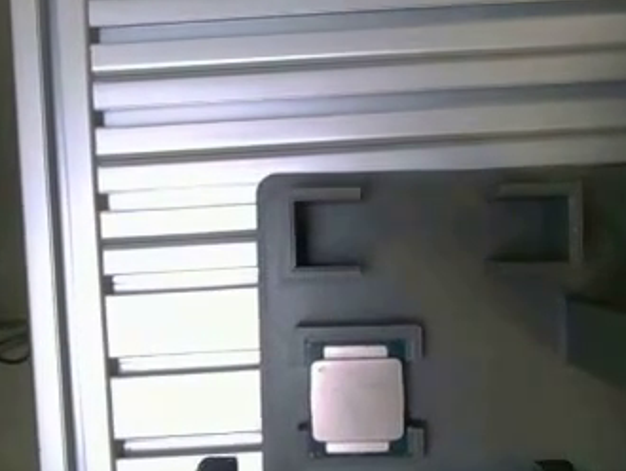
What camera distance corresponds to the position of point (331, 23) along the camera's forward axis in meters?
0.355

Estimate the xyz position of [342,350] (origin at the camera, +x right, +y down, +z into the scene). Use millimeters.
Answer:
(13, 51, 334)

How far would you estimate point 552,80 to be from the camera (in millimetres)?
350

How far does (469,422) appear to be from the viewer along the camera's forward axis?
0.346 m

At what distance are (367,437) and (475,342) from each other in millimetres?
67

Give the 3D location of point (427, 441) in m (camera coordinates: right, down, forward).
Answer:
(0.053, 0.096, 0.345)

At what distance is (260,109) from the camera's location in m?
0.355

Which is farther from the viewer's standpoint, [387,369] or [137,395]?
[137,395]

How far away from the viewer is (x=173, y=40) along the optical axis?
0.355 m

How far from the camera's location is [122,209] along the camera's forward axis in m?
0.358

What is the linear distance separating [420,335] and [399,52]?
0.132 meters

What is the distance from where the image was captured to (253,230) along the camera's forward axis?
354mm

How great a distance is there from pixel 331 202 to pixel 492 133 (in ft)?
0.273

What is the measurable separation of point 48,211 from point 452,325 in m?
0.197

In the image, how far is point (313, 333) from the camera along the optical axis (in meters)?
0.338

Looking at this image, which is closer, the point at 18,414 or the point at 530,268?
the point at 530,268

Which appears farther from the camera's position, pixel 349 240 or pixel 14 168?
pixel 14 168

